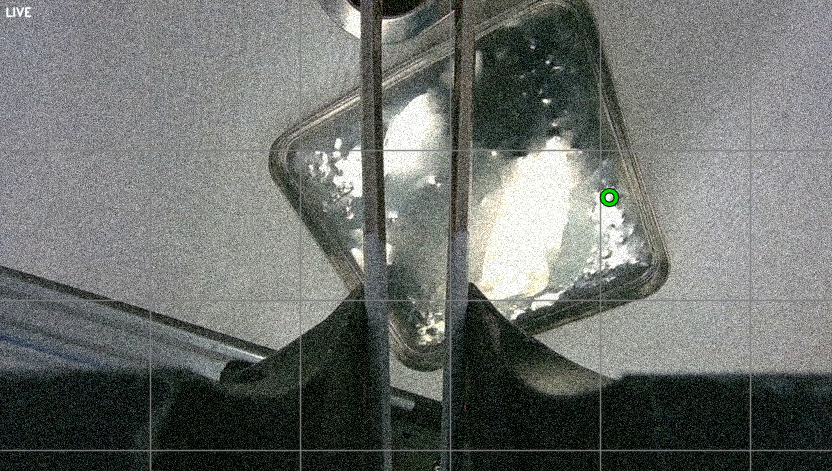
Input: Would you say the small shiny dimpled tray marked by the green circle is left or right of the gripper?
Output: right
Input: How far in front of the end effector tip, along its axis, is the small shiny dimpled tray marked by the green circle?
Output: 0.090 m
